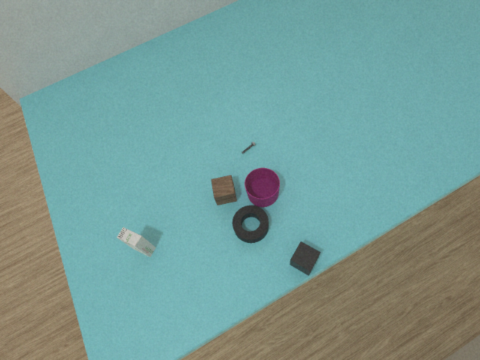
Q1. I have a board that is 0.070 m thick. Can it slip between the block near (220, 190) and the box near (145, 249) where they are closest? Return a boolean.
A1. True

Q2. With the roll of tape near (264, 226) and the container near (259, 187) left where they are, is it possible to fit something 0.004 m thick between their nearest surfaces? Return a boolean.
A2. True

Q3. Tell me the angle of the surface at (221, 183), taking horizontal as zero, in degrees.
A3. 0

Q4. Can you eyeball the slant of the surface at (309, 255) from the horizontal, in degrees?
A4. 0

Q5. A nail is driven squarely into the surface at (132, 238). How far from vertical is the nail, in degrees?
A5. 0

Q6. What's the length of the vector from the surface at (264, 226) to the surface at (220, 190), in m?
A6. 0.096

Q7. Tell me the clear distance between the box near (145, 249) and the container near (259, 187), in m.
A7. 0.179

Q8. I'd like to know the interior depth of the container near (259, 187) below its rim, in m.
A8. 0.034

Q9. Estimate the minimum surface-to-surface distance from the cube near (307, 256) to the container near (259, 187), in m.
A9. 0.086

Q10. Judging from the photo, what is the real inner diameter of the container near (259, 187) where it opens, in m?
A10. 0.057

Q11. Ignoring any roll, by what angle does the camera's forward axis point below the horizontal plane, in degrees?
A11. 61

